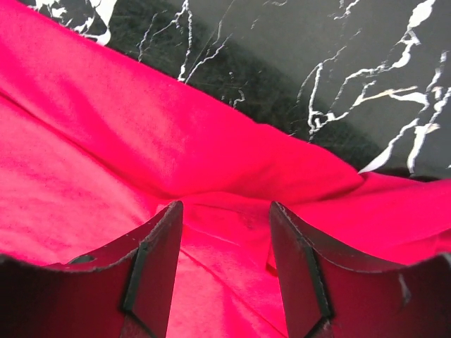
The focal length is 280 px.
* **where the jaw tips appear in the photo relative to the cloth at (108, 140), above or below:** below
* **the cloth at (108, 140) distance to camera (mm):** 175
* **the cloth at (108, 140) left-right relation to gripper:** left
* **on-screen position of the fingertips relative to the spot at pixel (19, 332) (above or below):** above
